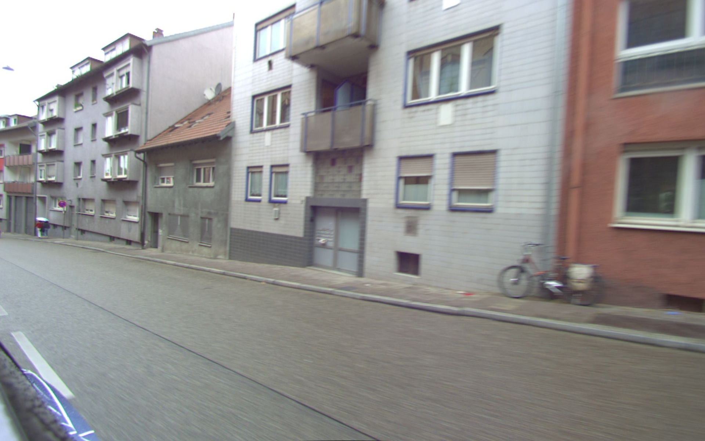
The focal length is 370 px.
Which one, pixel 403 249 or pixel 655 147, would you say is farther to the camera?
pixel 403 249

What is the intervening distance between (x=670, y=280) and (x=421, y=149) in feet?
18.1

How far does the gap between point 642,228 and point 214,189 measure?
14766 mm

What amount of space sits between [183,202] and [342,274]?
10769mm

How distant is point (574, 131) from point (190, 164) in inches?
640

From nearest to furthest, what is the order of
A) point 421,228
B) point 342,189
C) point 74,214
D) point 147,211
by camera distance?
point 421,228, point 342,189, point 147,211, point 74,214

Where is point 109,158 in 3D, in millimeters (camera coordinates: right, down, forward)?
(-15748, -3945, 24339)

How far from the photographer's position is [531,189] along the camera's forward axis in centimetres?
763

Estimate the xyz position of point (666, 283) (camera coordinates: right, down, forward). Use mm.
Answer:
(5422, 1062, 6208)

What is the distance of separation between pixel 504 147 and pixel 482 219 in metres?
1.62

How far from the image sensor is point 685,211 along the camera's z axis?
20.3 feet

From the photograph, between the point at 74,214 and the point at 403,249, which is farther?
the point at 74,214

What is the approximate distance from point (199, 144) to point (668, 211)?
55.0ft

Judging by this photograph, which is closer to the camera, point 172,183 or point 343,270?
point 343,270

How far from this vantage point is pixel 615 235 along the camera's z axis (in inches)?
264

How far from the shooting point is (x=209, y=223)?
54.5 feet

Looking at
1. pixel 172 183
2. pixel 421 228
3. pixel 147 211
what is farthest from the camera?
pixel 147 211

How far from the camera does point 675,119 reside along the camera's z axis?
6.16m

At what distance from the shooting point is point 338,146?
36.1 feet

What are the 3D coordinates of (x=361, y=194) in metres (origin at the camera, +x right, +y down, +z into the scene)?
(0.43, -0.70, 10.80)

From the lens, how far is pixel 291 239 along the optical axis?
12701 mm

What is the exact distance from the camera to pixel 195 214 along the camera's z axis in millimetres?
17271

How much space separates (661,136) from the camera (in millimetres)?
6298
